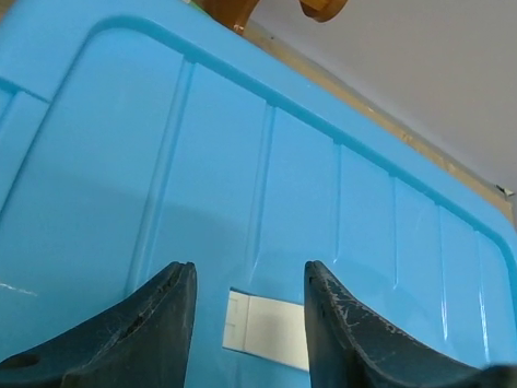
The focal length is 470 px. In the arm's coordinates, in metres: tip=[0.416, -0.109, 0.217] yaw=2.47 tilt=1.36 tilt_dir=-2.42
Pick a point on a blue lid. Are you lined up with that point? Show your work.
Blue lid: pixel (131, 149)
Where the gripper would land if lowered straight down: (212, 281)
Offset right in the picture ≈ -0.036 m
Offset up in the picture ≈ 0.038 m
Picture right, in the arm's axes = (cos(yaw), sin(yaw)) = (cos(2.47), sin(2.47)) = (-0.783, 0.622)
Picture up, in the arm's axes = (-sin(yaw), cos(yaw)) = (-0.622, -0.783)
Move = offset right × picture right + offset up × picture up = -0.036 × (-0.783, 0.622) + 0.038 × (-0.622, -0.783) = (0.005, -0.052) m
New position = tip + move = (0.416, -0.109) + (0.005, -0.052) = (0.421, -0.161) m
Distance to move = √(0.005² + (-0.052)²) = 0.052 m
Lined up (within 0.02 m)? 0.052 ≥ 0.02, so no
